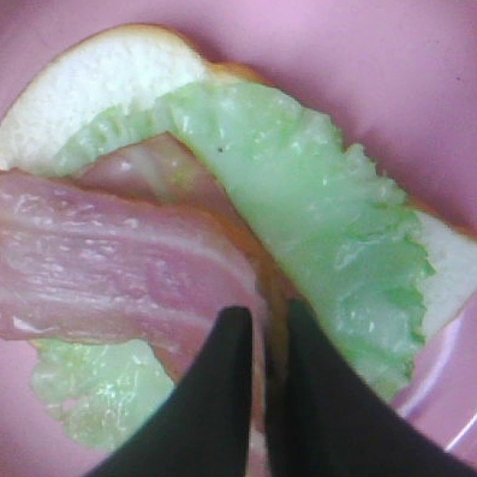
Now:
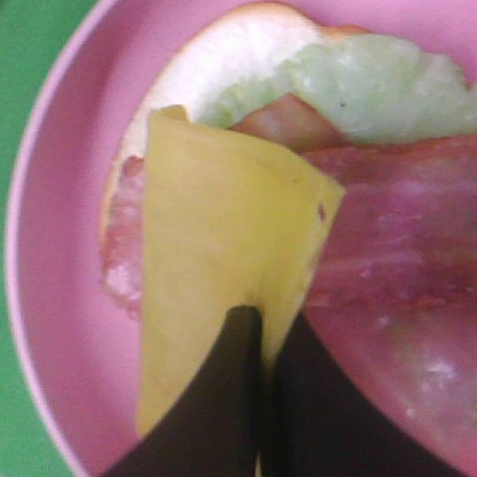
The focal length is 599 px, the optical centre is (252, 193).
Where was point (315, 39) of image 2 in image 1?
[201, 74]
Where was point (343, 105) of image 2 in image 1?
[220, 150]
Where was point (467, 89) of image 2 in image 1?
[342, 151]
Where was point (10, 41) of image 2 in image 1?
out of view
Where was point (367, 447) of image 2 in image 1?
on the gripper
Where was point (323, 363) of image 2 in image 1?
on the gripper
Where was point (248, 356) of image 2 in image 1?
on the gripper
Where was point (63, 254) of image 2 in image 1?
out of view
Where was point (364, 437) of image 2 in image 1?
on the gripper
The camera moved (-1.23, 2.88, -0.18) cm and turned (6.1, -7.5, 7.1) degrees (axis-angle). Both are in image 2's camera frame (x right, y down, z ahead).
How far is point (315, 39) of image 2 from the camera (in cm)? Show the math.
Match in image 1: (201, 74)
Lens distortion: small
Without the rotation = (201, 74) rotated by (-6.1, 7.5, -7.1) degrees = (269, 142)
Shift in y = 142 - 39 = 103 px
Pixels from centre = 142 - 193 = -51 px
Depth = (focal length · move down - pixels from centre · move ahead) / shift = (599 · 2.88 - (-51) · (-0.18)) / 103 = (1725.12 - 9.18) / 103 = 1715.94 / 103 = 16.7 cm
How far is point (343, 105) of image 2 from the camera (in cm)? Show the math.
Match in image 1: (220, 150)
Lens distortion: small
Without the rotation = (220, 150) rotated by (-6.1, 7.5, -7.1) degrees = (297, 213)
Shift in y = 213 - 105 = 108 px
Pixels from centre = 213 - 193 = 20 px
Depth = (focal length · move down - pixels from centre · move ahead) / shift = (599 · 2.88 - 20 · (-0.18)) / 108 = (1725.12 - (-3.6)) / 108 = 1728.72 / 108 = 16.0 cm
